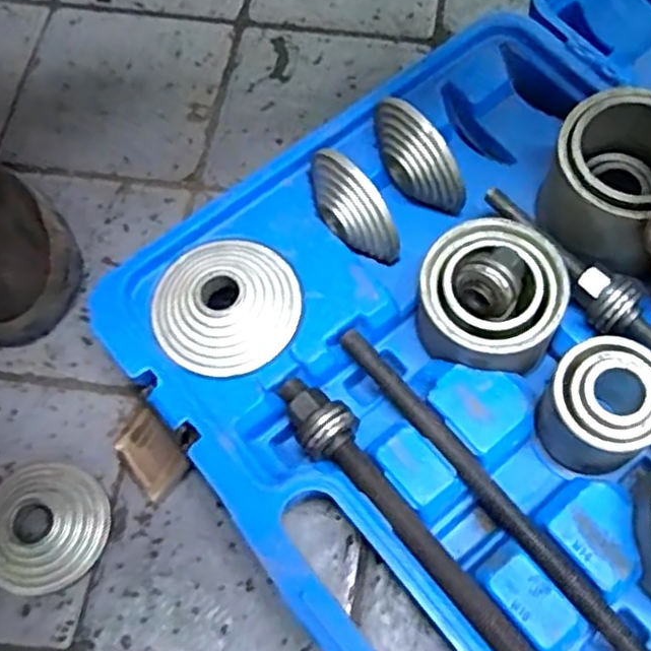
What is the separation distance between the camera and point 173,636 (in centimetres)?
41.0

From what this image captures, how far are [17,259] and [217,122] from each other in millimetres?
177

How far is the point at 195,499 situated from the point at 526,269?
9.43 inches

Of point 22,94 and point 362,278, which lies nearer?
point 362,278

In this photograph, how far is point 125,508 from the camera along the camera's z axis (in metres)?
0.442

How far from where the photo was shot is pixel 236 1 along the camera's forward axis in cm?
59.3

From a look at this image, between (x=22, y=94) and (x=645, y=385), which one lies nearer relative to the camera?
(x=645, y=385)

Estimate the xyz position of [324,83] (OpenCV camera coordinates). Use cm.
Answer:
(0.0, -18.3, 55.1)

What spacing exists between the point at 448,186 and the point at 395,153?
0.038 m

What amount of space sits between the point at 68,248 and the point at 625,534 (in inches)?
15.08

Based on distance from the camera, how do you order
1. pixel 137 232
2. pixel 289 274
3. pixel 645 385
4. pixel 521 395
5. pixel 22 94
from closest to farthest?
pixel 645 385 < pixel 521 395 < pixel 289 274 < pixel 137 232 < pixel 22 94

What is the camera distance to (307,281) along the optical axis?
17.32 inches

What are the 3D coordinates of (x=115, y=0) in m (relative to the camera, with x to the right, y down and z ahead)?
(-0.166, -0.260, 0.599)

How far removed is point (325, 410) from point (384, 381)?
3.9 cm

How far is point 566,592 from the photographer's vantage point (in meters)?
0.360

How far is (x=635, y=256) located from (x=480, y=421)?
134mm

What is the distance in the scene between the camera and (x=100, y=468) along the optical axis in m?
0.451

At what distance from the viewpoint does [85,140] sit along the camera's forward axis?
1.806 feet

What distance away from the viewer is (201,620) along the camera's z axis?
41.2 cm

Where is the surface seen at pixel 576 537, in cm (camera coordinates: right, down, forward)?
(13.1, 11.1, 36.6)

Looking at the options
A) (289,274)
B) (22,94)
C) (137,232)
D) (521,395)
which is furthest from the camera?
(22,94)

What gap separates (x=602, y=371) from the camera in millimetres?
360

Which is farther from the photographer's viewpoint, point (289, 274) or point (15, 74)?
point (15, 74)
